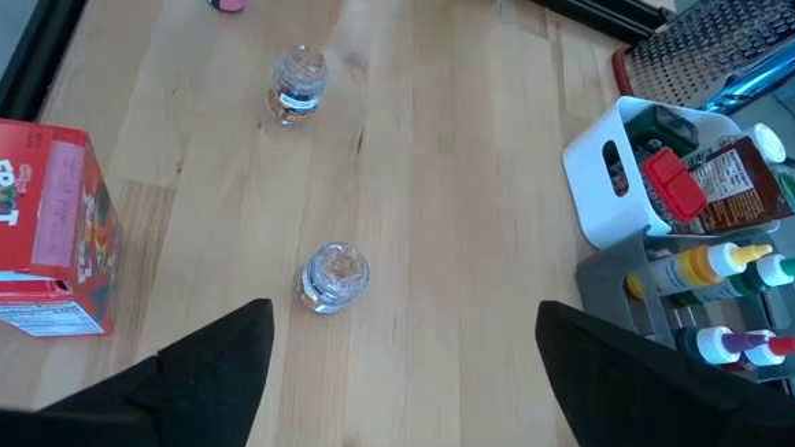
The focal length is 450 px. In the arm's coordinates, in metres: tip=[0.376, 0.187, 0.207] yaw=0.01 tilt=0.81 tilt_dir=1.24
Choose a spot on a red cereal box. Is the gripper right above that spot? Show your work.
Red cereal box: at (28, 226)
Spot straight below the gripper: (275, 388)
Gap right in the image ≈ -0.119 m
Gap up in the image ≈ 0.046 m
Image right, in the arm's axes = (cos(yaw), sin(yaw)) = (cos(0.01), sin(0.01)) = (1.000, 0.010)
Image up, in the arm's axes = (-sin(yaw), cos(yaw)) = (-0.010, 1.000)
Move = gap right × image right + gap up × image up = -0.119 × (1.000, 0.010) + 0.046 × (-0.010, 1.000) = (-0.119, 0.045) m
Target = tip + move = (0.376, 0.187) + (-0.119, 0.045) = (0.257, 0.232) m
Length of the move = √((-0.119)² + 0.045²) = 0.127 m
Lined up (within 0.02 m)? 0.127 ≥ 0.02, so no
